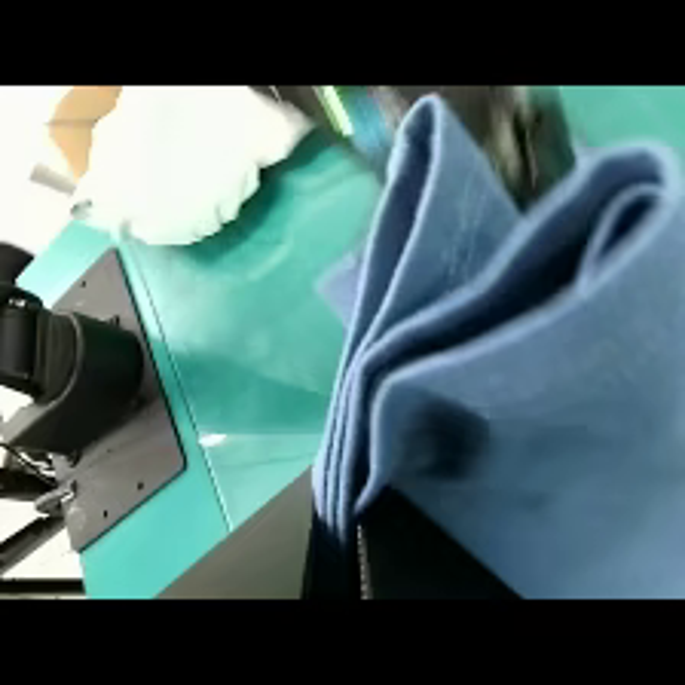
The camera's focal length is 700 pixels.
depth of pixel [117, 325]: 662 mm
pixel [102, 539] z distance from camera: 620 mm
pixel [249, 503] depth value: 522 mm
